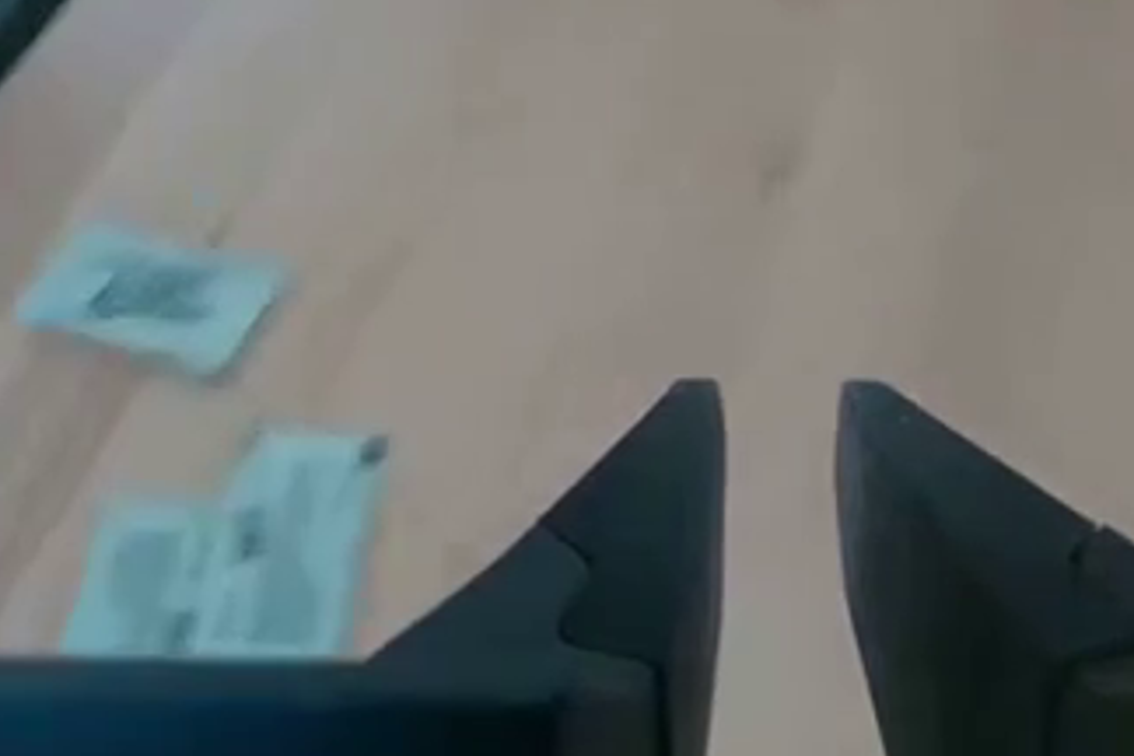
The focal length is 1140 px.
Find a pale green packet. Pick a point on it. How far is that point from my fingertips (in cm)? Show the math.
Where the fingertips would meet: at (777, 465), depth ≈ 10.9 cm
Pale green packet: at (166, 299), depth ≈ 29.5 cm
Ahead = object depth − fingertip depth = 29.5 − 10.9 = 18.6 cm
Right of the fingertips ≈ -14.1 cm
Down from the fingertips ≈ -1.2 cm
Distance = √(ahead² + right² + down²) = √(18.6² + (-14.1)² + (-1.2)²) = 23.4 cm
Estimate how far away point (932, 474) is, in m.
0.087
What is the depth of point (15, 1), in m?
0.349
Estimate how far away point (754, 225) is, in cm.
31.0
